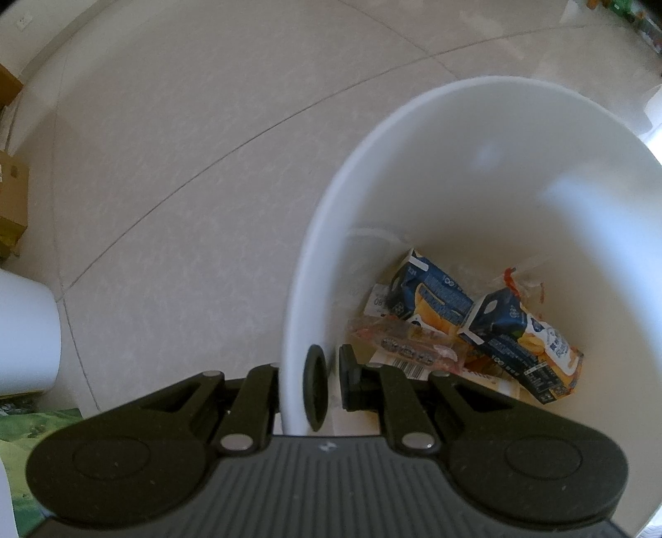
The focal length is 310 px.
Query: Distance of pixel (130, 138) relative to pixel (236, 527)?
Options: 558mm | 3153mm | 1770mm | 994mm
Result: 558mm
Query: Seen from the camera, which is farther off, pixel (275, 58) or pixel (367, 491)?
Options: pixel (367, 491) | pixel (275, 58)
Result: pixel (275, 58)
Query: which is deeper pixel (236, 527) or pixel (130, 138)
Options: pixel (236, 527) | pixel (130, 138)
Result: pixel (130, 138)
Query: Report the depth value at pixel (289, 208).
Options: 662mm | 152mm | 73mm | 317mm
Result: 317mm
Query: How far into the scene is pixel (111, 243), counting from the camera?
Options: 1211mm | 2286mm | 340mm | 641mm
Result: 340mm
